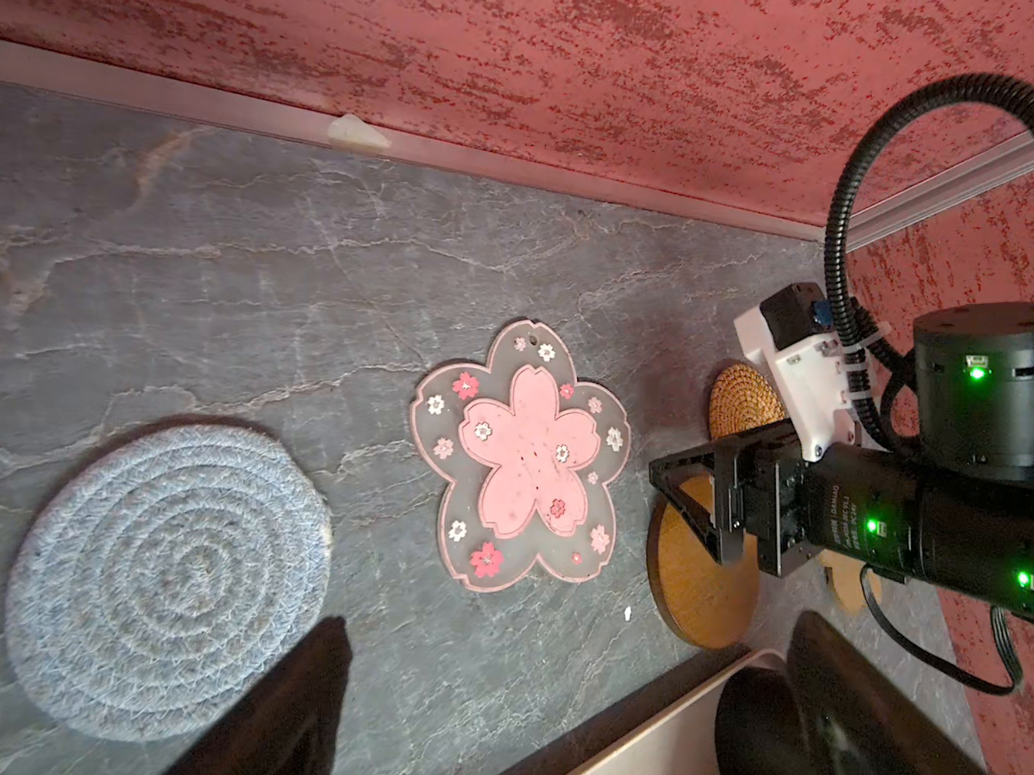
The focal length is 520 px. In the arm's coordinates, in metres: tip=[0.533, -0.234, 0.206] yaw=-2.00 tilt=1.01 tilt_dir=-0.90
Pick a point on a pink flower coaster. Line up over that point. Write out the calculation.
Pink flower coaster: at (521, 433)
Where the gripper would land: (329, 599)
Offset right in the image ≈ 0.096 m
Offset up in the image ≈ 0.085 m
Image right, in the arm's axes = (cos(yaw), sin(yaw)) = (cos(-2.00), sin(-2.00)) = (-0.416, -0.909)
Image up, in the arm's axes = (-sin(yaw), cos(yaw)) = (0.909, -0.416)
Move = offset right × image right + offset up × image up = 0.096 × (-0.416, -0.909) + 0.085 × (0.909, -0.416) = (0.037, -0.123) m
Target = tip + move = (0.533, -0.234) + (0.037, -0.123) = (0.570, -0.357) m
Length of the move = √(0.037² + (-0.123)²) = 0.128 m
Lined up already (within 0.02 m)? 0.128 ≥ 0.02, so no
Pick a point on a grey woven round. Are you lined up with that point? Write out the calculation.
Grey woven round: at (167, 587)
Where the gripper would land: (329, 599)
Offset right in the image ≈ -0.062 m
Offset up in the image ≈ 0.006 m
Image right, in the arm's axes = (cos(yaw), sin(yaw)) = (cos(-2.00), sin(-2.00)) = (-0.416, -0.909)
Image up, in the arm's axes = (-sin(yaw), cos(yaw)) = (0.909, -0.416)
Move = offset right × image right + offset up × image up = -0.062 × (-0.416, -0.909) + 0.006 × (0.909, -0.416) = (0.031, 0.054) m
Target = tip + move = (0.533, -0.234) + (0.031, 0.054) = (0.564, -0.180) m
Length of the move = √(0.031² + 0.054²) = 0.062 m
Lined up (within 0.02 m)? 0.062 ≥ 0.02, so no
